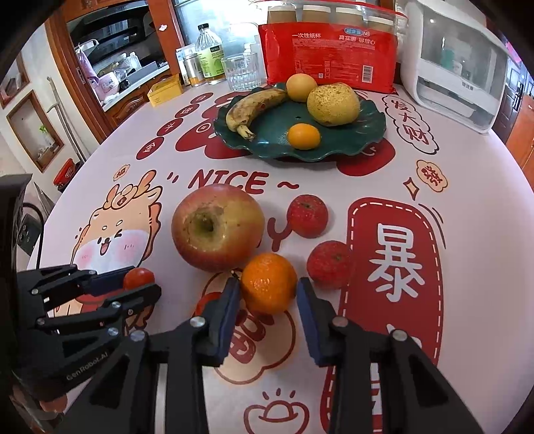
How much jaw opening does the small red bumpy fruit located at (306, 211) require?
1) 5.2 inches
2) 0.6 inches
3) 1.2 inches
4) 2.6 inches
3
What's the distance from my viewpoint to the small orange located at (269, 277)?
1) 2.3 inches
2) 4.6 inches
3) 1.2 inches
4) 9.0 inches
2
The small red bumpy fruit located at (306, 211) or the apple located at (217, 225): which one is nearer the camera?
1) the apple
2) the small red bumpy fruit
1
